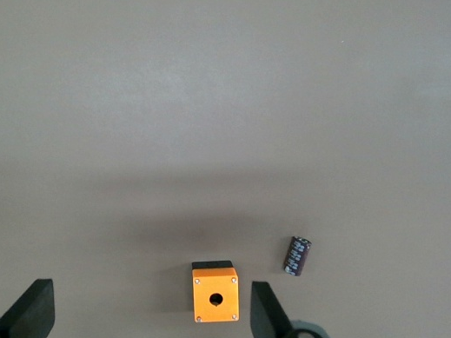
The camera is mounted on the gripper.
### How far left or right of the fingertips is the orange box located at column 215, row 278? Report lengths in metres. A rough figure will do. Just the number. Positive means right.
0.07

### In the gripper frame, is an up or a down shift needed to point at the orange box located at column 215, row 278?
down

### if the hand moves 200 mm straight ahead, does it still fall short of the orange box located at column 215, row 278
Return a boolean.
True

